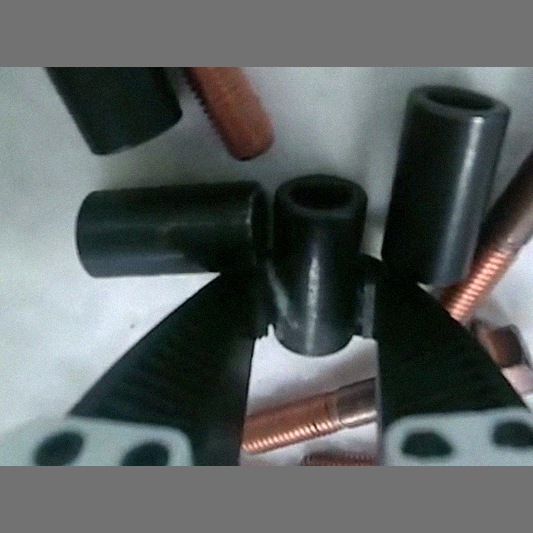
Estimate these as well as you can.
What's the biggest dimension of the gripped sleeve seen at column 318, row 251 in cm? 3.9 cm
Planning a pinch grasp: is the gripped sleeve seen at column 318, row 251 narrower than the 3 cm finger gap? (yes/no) Yes
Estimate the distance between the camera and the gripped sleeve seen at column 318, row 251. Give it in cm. 10.9 cm
